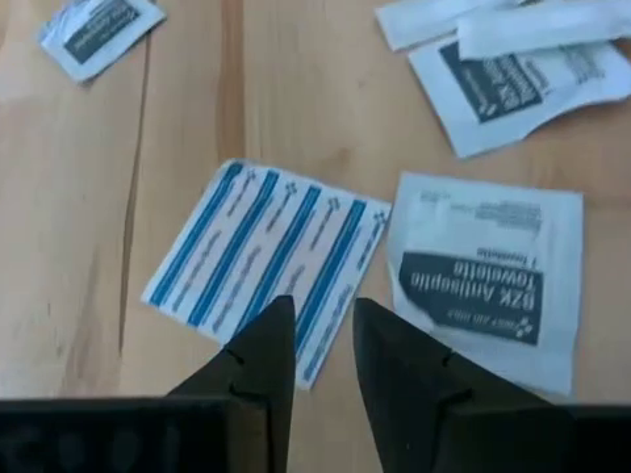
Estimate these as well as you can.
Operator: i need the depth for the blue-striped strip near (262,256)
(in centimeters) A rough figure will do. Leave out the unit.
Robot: 13
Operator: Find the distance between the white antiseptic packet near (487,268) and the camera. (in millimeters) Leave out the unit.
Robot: 121
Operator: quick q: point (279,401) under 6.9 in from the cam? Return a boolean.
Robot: True
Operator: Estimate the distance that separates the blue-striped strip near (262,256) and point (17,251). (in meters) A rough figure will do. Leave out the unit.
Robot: 0.10
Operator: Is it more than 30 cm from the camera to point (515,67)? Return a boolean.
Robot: False
